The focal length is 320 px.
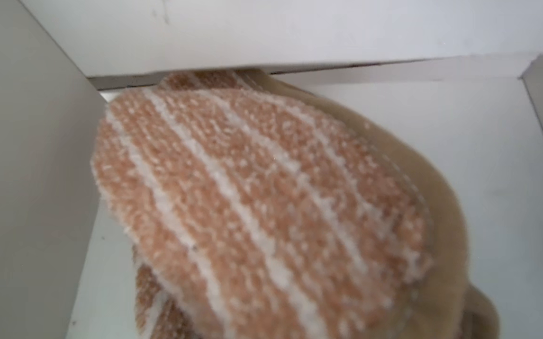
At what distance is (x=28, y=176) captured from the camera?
0.309 feet

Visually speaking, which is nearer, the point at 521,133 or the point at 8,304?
the point at 8,304

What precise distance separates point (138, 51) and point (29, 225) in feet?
0.20

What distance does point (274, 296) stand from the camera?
0.06 metres

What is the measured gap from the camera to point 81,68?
0.360 feet

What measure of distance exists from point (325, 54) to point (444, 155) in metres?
0.06

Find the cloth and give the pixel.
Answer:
[259,232]

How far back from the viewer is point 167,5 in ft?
0.28

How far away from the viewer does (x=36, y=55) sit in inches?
3.61

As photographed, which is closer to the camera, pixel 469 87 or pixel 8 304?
pixel 8 304

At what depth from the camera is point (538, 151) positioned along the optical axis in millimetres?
124

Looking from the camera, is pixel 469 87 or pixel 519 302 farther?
pixel 469 87

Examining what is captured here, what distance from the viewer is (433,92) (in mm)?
134

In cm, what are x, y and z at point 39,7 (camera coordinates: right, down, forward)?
(-6.9, -4.5, 8.7)

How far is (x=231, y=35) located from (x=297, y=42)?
0.069 ft

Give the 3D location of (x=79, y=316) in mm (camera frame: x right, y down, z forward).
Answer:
(-70, 49, 119)

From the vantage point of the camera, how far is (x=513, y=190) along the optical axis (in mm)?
120

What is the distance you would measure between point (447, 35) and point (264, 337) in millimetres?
96
